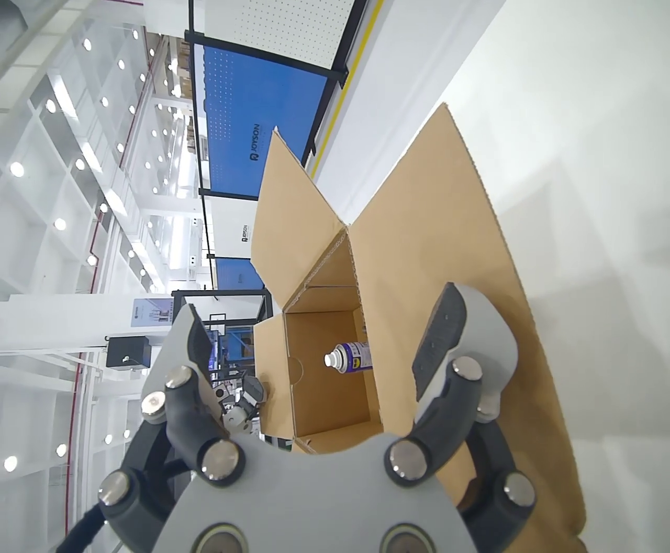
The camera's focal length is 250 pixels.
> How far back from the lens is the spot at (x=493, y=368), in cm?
7 centimeters.
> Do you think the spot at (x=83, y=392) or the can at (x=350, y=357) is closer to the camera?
The can at (x=350, y=357).
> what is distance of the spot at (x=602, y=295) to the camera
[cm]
18 centimeters.
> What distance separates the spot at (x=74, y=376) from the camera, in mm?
3496 millimeters.
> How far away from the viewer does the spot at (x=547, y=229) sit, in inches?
8 inches.
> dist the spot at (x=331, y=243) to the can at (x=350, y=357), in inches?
8 inches.
